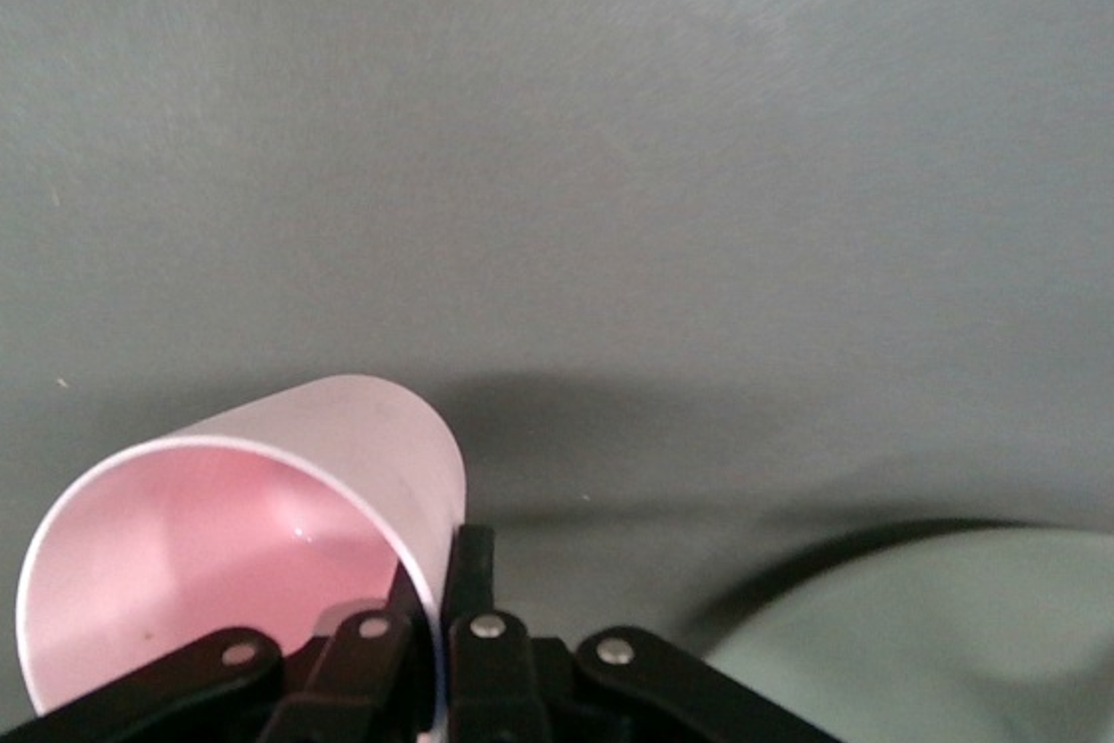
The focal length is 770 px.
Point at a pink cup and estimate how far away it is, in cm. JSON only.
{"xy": [269, 517], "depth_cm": 20.8}
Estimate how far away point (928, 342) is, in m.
0.23
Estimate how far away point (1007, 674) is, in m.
0.18
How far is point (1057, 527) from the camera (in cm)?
22.7
